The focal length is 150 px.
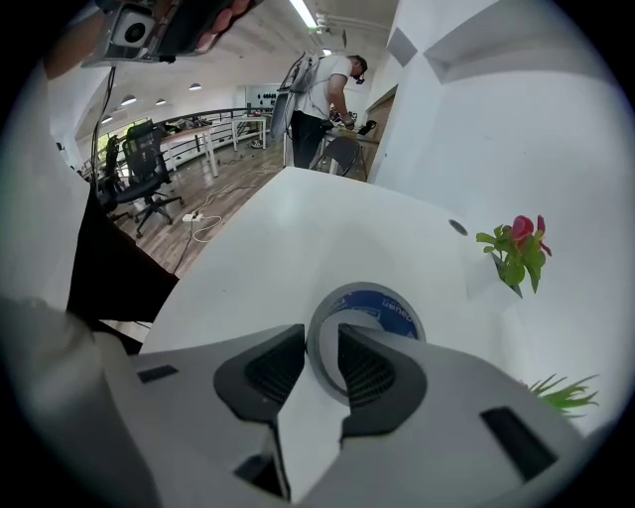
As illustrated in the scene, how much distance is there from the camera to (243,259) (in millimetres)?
170

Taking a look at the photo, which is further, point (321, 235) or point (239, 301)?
point (321, 235)

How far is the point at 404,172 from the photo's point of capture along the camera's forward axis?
2.853 feet

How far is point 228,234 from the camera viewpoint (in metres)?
0.19

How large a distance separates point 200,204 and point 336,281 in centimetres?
191.4

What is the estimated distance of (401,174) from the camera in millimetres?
889

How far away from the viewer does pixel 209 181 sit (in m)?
1.77

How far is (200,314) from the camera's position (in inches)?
4.70

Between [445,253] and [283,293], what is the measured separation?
30.0cm

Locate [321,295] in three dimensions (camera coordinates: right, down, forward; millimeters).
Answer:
(2, 46, 158)

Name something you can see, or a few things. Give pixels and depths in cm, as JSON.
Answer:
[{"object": "tape", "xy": [372, 303], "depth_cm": 12.8}]

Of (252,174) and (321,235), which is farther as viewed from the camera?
(252,174)

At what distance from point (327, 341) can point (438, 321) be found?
0.14 meters

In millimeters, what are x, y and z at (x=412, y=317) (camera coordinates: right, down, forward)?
(76, 53, 108)

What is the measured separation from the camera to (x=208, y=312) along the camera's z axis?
0.402ft

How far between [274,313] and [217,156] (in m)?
3.79

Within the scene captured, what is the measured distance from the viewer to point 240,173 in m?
2.02

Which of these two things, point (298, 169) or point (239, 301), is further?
point (298, 169)
